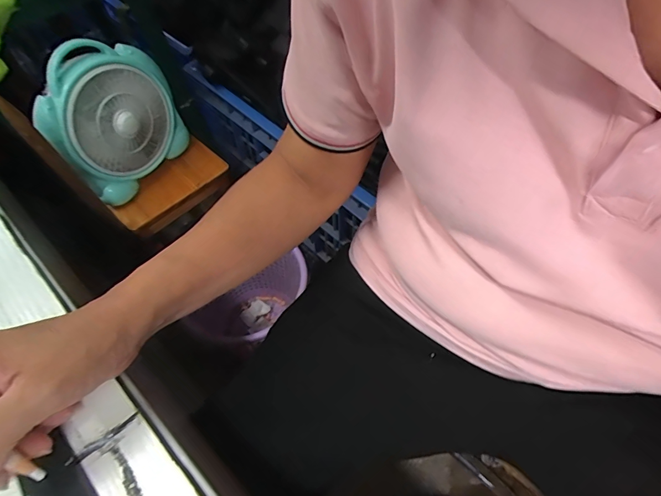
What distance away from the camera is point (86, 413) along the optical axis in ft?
0.871

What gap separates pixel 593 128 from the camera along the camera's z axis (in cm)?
18.8

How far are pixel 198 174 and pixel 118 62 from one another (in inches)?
9.26

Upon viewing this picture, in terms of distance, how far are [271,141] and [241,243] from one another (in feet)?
1.838

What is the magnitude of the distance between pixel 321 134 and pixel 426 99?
0.380 feet

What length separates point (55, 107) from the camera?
62.1 cm

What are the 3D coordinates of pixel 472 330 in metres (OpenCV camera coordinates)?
(0.108, 0.063, 0.310)

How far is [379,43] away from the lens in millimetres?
215

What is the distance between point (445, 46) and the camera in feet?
0.640

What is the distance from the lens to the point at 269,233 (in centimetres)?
35.3

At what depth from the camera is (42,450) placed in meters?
0.234

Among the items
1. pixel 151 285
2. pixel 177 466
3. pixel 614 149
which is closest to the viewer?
pixel 614 149

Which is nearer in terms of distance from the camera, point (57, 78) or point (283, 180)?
point (283, 180)

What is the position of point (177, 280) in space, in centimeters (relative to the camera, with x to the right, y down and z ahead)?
(-11.0, 2.3, 29.2)

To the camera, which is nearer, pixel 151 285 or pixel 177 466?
pixel 177 466

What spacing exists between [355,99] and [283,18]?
2.091 ft

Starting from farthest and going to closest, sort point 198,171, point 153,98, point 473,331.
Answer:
point 198,171 → point 153,98 → point 473,331

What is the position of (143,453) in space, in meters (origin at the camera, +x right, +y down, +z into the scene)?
(-0.116, 0.127, 0.252)

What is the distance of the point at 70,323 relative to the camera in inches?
9.70

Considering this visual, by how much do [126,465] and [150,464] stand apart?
15 millimetres

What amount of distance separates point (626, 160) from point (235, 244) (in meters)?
0.262

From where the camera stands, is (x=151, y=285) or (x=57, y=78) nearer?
(x=151, y=285)

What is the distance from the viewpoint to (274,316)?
1.078 meters
